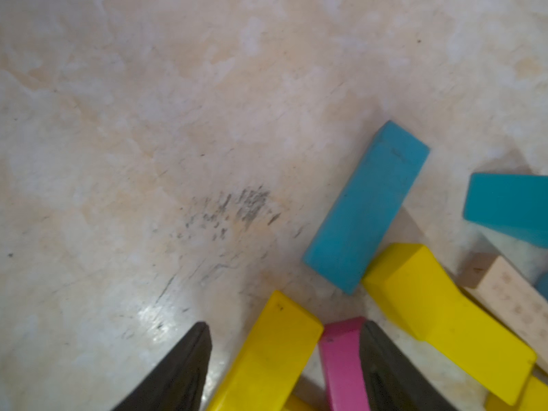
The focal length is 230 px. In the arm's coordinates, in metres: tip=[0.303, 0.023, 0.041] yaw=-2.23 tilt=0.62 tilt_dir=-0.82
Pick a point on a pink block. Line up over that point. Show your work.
Pink block: at (340, 355)
Where the gripper would land: (279, 318)
Gap right in the picture: about 0.030 m
Gap up in the picture: about -0.017 m
Picture right, in the arm's axes = (cos(yaw), sin(yaw)) = (cos(-2.23), sin(-2.23)) = (-0.612, -0.790)
Picture up, in the arm's axes = (-sin(yaw), cos(yaw)) = (0.790, -0.612)
Move = gap right * picture right + gap up * picture up = 0.030 * (-0.612, -0.790) + (-0.017) * (0.790, -0.612) = (-0.032, -0.013) m
Target = tip + move = (0.303, 0.023) + (-0.032, -0.013) = (0.271, 0.010) m
Distance to move = sqrt((-0.032)^2 + (-0.013)^2) = 0.035 m
Already lined up (within 0.02 m)? 0.035 >= 0.02, so no
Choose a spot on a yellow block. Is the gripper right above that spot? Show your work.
Yellow block: at (263, 355)
Where the gripper would land: (279, 318)
Gap right in the picture: about -0.008 m
Gap up in the picture: about -0.016 m
Picture right, in the arm's axes = (cos(yaw), sin(yaw)) = (cos(-2.23), sin(-2.23)) = (-0.612, -0.790)
Picture up, in the arm's axes = (-sin(yaw), cos(yaw)) = (0.790, -0.612)
Move = gap right * picture right + gap up * picture up = -0.008 * (-0.612, -0.790) + (-0.016) * (0.790, -0.612) = (-0.008, 0.016) m
Target = tip + move = (0.303, 0.023) + (-0.008, 0.016) = (0.295, 0.039) m
Distance to move = sqrt((-0.008)^2 + 0.016^2) = 0.018 m
Lined up (within 0.02 m)? 0.018 < 0.02, so yes
